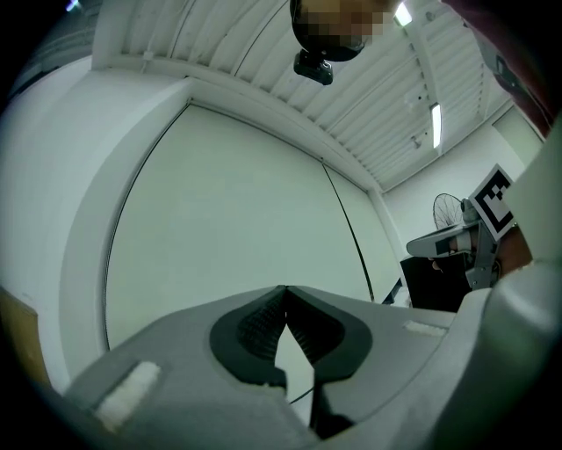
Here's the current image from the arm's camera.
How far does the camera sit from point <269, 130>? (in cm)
127 cm
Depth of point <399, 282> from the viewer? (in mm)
2019 mm
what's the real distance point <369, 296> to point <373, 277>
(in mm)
282 mm
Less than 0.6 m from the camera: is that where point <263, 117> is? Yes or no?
no
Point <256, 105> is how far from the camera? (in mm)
1023 mm
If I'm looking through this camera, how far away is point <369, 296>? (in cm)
101 cm
